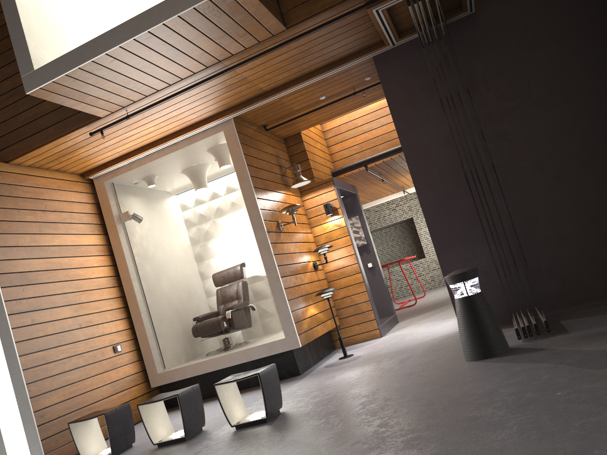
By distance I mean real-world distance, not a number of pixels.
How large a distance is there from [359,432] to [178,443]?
6.39 feet

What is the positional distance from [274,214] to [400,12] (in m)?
2.64

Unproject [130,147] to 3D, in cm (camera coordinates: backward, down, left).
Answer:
(-643, -92, 199)

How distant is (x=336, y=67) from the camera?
582 cm

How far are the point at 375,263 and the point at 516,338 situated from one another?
4.31 m

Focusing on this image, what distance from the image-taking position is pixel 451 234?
18.8 feet

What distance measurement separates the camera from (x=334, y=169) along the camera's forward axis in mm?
8917

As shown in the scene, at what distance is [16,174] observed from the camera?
19.2ft

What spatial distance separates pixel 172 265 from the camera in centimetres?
772

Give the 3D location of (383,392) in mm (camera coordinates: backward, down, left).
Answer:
(-4068, 1223, -595)

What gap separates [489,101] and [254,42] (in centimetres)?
242

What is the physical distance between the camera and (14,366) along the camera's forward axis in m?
5.10

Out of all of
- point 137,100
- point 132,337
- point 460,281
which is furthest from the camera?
point 132,337

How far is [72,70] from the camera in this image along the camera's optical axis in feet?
14.4

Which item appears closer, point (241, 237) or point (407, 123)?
point (407, 123)

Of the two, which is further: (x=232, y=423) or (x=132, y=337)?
(x=132, y=337)

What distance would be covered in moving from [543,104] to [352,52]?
1936mm

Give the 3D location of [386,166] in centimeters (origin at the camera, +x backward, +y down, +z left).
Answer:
(-943, -102, -139)

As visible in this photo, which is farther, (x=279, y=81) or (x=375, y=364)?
(x=279, y=81)

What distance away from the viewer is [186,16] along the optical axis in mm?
4155

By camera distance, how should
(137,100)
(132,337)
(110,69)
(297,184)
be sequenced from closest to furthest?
(110,69) → (137,100) → (132,337) → (297,184)

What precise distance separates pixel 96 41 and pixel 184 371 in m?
3.83

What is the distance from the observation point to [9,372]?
201 inches
